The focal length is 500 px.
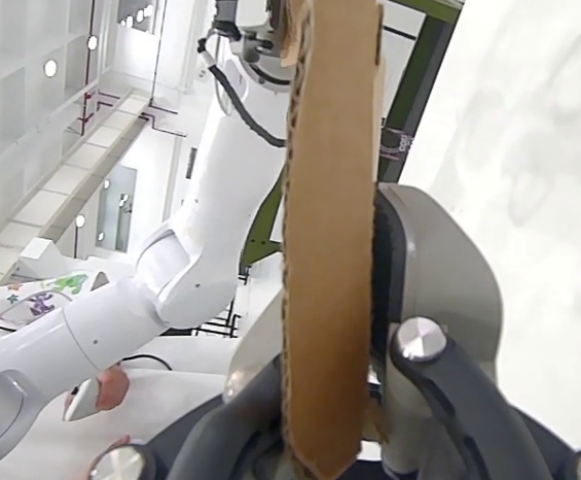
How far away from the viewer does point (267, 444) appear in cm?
7.9

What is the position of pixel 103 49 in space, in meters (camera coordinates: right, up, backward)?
(-2.533, 2.581, -6.960)

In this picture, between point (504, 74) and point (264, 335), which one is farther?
point (504, 74)

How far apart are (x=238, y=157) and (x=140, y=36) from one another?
6939 millimetres

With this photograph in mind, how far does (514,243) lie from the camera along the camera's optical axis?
401 millimetres

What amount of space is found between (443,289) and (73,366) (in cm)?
61.8

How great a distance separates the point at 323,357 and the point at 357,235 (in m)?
0.022

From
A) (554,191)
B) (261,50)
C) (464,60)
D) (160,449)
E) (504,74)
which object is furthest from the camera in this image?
(464,60)

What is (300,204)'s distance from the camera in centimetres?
8.3

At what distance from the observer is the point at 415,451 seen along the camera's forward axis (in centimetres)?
8.8

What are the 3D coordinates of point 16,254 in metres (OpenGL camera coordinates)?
(-3.064, -0.154, -6.043)

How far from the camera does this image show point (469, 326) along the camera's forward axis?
91 millimetres

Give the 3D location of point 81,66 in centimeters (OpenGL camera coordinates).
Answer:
(-283.9, 237.4, -705.6)

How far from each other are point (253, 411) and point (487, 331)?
0.046 metres

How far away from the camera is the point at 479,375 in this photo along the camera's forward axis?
76 mm

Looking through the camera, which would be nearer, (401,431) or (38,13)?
(401,431)

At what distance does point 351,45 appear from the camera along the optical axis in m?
0.085

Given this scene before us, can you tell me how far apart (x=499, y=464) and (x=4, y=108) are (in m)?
7.358

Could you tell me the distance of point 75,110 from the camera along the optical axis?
6967 millimetres

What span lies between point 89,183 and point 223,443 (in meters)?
6.938

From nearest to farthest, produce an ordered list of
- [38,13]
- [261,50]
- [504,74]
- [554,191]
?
[261,50] < [554,191] < [504,74] < [38,13]

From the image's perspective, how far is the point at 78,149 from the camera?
678.7 centimetres

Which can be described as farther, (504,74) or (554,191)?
(504,74)
